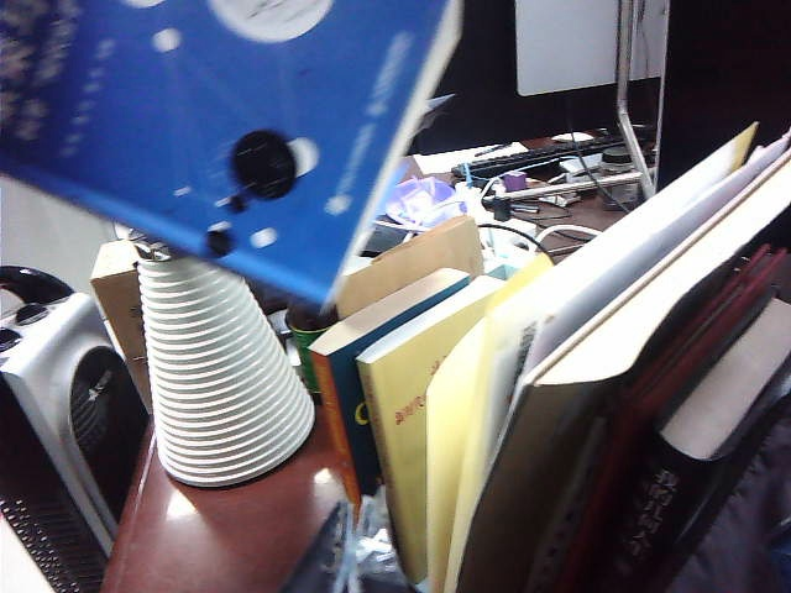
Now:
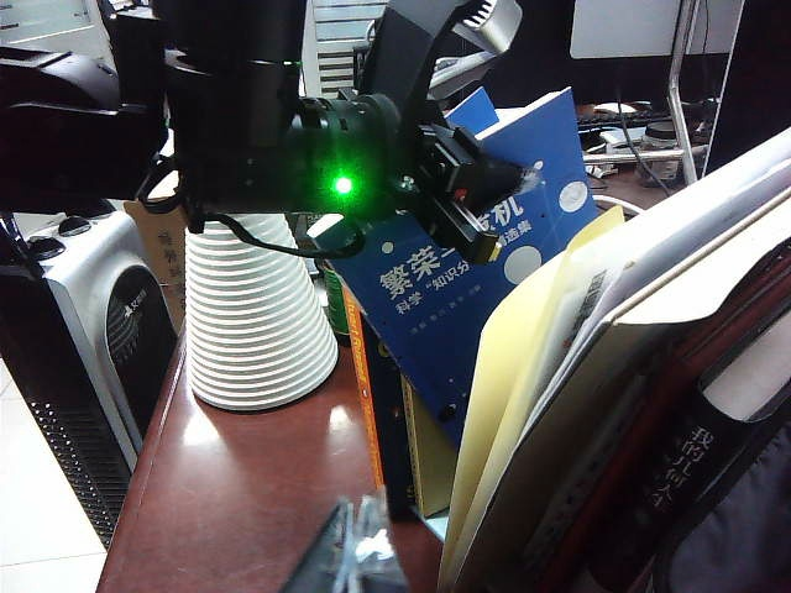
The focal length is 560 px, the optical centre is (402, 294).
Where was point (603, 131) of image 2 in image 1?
[563, 161]
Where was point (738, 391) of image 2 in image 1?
[697, 427]
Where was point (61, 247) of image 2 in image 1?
[17, 337]
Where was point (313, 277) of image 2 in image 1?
[283, 337]
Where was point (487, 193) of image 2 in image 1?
moved
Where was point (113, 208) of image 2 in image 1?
[71, 290]
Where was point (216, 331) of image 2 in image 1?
[184, 406]
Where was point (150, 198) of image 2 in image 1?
moved
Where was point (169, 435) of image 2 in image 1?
[144, 521]
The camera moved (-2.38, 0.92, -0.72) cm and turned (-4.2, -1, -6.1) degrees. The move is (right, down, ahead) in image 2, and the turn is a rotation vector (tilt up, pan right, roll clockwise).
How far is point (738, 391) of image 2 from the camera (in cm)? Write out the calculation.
Same point in image 1: (697, 427)
Lens distortion: small
Without the rotation = (697, 427) rotated by (4.2, 1, 6.1) degrees = (691, 416)
Disparity in x = 691 − 738 = -47 px
Pixels from centre = 691 − 402 = 289 px
Depth = (focal length × move right − pixels from centre × move ahead) ÷ disparity = (560 × (-2.38) − 289 × (-0.72)) ÷ (-47) = (-1332.8 − (-208.08)) ÷ (-47) = -1124.72 ÷ (-47) = 23.9 cm
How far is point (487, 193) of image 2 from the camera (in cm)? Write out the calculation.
Same point in image 1: it moved, so can't triangulate
Estimated depth ≈ 29.4 cm
